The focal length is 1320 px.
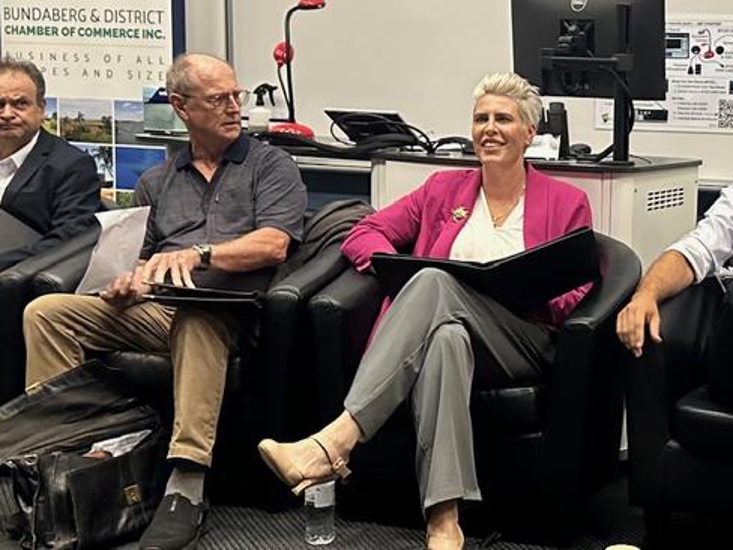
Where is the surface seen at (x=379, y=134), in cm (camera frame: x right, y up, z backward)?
(4, 47, -438)

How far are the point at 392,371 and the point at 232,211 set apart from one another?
816 mm

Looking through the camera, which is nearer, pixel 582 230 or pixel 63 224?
pixel 582 230

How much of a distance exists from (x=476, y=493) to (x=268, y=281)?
87 centimetres

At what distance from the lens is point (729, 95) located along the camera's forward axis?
457 cm

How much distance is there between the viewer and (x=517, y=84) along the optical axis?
135 inches

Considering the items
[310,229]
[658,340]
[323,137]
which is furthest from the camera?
[323,137]

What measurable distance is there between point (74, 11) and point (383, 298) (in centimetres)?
256

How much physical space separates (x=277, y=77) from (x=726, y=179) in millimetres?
1857

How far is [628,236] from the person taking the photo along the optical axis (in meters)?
3.56

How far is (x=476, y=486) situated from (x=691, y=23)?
225 centimetres

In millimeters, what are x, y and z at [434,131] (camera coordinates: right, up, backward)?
(265, 557, -5108)

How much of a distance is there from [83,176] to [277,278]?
2.58ft

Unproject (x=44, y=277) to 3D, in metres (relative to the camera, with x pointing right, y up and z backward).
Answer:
(-0.87, -0.01, -3.56)

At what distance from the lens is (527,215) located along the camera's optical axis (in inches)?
133

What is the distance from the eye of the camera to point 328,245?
11.9 ft

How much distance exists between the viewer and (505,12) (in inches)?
193

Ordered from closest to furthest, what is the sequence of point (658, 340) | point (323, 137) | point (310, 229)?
1. point (658, 340)
2. point (310, 229)
3. point (323, 137)

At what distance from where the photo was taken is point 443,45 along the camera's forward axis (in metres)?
5.05

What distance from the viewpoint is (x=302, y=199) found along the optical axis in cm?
366

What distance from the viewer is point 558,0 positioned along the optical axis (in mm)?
3756

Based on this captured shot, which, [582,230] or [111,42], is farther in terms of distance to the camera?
[111,42]
